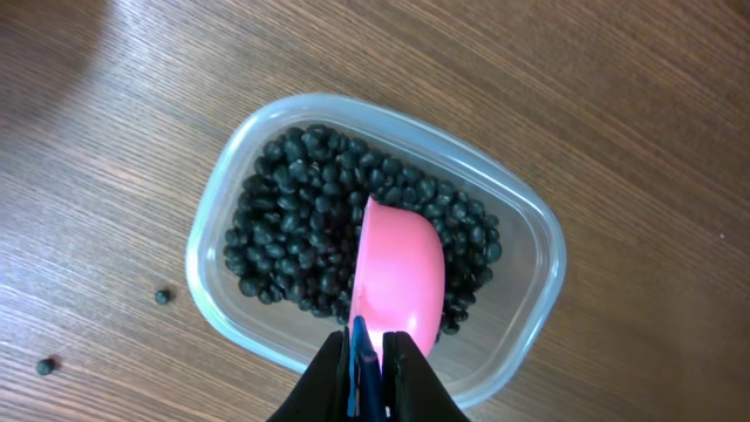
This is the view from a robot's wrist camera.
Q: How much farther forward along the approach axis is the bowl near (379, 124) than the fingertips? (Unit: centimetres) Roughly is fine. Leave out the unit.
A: 8
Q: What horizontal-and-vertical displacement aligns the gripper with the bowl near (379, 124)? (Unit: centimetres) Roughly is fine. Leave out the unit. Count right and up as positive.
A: [0, 4]
